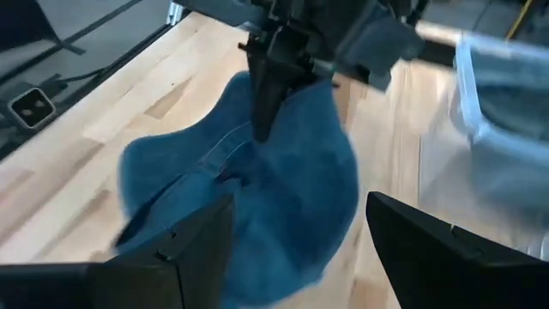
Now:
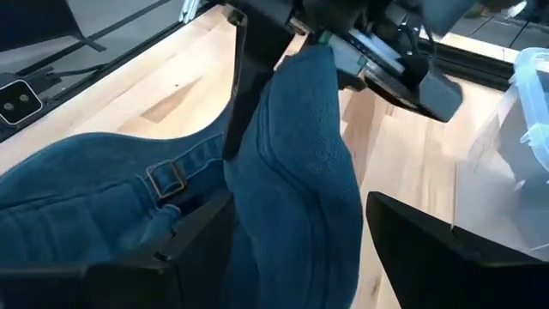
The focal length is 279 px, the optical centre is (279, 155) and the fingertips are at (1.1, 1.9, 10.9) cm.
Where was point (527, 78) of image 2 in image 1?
[463, 66]
